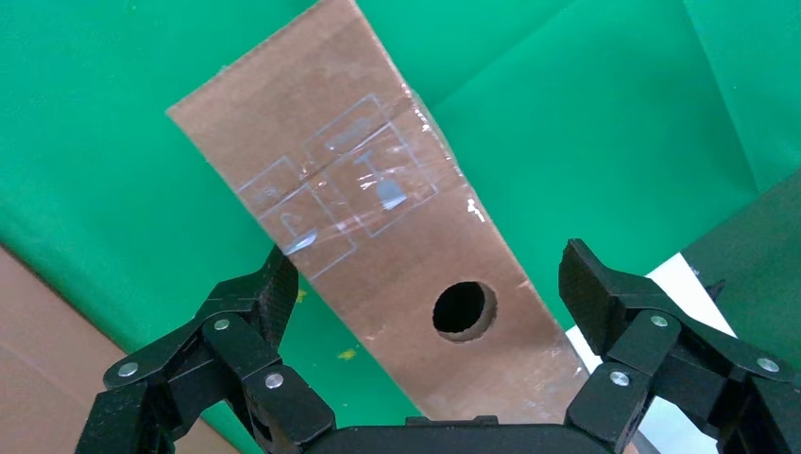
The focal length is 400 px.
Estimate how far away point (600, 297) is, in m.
0.125
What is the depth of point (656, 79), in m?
0.216
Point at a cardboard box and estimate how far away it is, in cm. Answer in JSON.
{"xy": [307, 123], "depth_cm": 11.5}
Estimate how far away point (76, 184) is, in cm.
20.8
